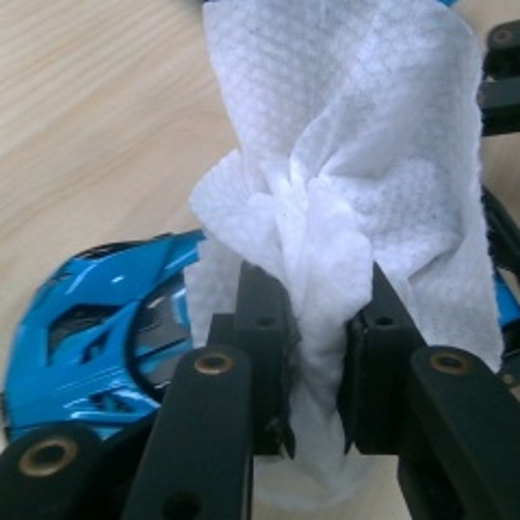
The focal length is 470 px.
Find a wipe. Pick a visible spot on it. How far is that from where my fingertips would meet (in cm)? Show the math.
Where the fingertips would meet: at (300, 291), depth ≈ 11.4 cm
Wipe: at (345, 189), depth ≈ 10.3 cm
Ahead = object depth - fingertip depth = 10.3 - 11.4 = -1.1 cm
Right of the fingertips ≈ 0.9 cm
Down from the fingertips ≈ -2.3 cm
Straight-line distance = √(ahead² + right² + down²) = √((-1.1)² + 0.9² + (-2.3)²) = 2.7 cm
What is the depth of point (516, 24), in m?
0.154
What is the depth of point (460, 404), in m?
0.059
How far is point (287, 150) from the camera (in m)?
0.109
